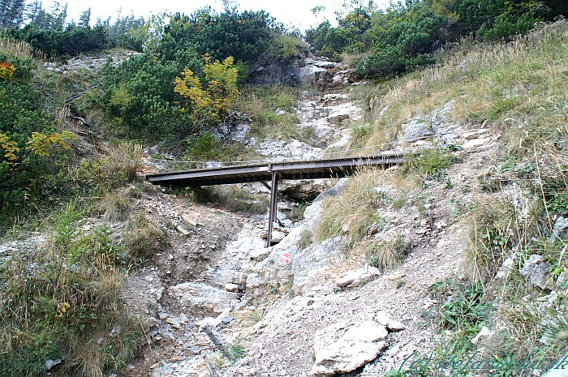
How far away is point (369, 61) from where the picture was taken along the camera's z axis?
1503cm

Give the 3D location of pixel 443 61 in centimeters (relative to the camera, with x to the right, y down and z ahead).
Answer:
(553, -442, 1305)

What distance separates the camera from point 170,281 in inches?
268

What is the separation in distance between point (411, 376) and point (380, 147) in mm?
7049

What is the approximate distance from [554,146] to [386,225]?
7.27 feet

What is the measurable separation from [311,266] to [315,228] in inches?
37.8

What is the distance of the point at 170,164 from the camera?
11.7 meters

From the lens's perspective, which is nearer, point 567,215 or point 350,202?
point 567,215

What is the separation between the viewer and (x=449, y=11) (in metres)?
14.7

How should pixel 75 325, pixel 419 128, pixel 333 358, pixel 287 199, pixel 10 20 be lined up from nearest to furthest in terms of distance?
pixel 333 358, pixel 75 325, pixel 419 128, pixel 287 199, pixel 10 20

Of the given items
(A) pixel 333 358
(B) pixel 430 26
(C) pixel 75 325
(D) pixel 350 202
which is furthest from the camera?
(B) pixel 430 26

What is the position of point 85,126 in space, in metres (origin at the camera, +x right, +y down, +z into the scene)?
(-6.19, -1.95, 11.73)

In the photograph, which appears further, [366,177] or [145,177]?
[145,177]

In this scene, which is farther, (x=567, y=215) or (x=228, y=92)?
(x=228, y=92)

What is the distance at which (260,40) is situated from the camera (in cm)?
1709

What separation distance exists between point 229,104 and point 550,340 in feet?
41.8

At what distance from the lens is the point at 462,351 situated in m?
2.63

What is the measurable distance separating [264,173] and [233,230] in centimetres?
157

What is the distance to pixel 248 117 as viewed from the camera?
47.3ft

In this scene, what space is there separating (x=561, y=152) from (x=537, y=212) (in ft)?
2.83

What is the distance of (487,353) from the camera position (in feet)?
8.09

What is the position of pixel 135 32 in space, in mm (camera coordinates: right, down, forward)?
(-7952, -8320, 20078)

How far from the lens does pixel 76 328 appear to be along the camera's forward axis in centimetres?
513
